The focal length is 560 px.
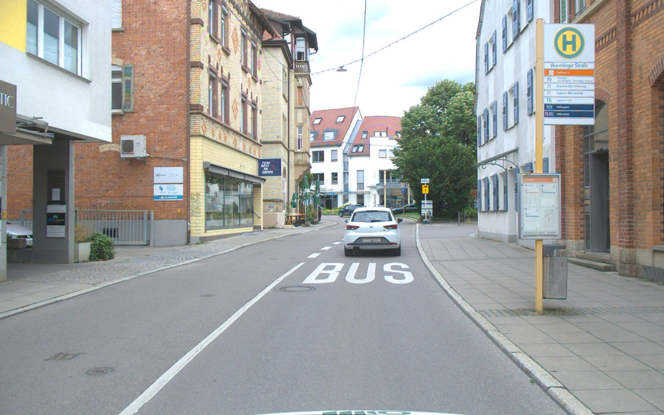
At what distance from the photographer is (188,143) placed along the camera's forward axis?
72.0 feet

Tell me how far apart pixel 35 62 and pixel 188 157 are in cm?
1018

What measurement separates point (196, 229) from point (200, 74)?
5.82m

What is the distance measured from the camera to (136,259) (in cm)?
1645

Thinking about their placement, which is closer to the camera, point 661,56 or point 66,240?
point 661,56

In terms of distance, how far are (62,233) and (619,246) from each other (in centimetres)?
1352

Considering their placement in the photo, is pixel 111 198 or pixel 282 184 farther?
pixel 282 184

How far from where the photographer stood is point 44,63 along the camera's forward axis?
12096 mm

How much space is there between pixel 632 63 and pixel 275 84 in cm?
2927

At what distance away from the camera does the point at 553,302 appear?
8.44m

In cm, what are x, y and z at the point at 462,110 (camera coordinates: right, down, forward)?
(1188, -850, 5297)

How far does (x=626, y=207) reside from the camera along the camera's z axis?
11229 millimetres

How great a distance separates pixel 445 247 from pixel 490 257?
3.52 metres

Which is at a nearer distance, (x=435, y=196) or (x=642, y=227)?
(x=642, y=227)

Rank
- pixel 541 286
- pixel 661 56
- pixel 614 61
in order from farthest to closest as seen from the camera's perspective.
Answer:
1. pixel 614 61
2. pixel 661 56
3. pixel 541 286

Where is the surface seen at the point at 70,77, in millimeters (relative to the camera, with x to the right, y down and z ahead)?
(-6273, -2835, 13109)

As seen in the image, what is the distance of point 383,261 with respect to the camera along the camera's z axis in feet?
50.4

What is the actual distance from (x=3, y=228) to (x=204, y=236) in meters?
11.2

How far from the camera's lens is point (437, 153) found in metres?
40.6

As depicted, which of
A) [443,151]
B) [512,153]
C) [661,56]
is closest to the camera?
[661,56]

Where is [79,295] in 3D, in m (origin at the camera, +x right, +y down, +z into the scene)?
(-4.59, 1.54, 9.93)

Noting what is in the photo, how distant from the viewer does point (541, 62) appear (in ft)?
25.7

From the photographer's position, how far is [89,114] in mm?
13974
